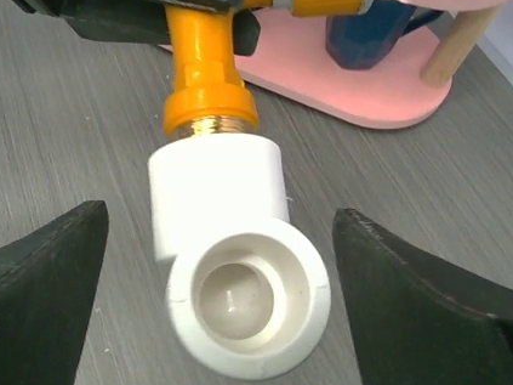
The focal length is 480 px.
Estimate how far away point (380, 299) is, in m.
0.105
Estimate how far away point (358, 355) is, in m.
0.122
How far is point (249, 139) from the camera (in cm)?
12.4
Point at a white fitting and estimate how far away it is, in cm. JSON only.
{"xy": [246, 293], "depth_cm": 11.4}
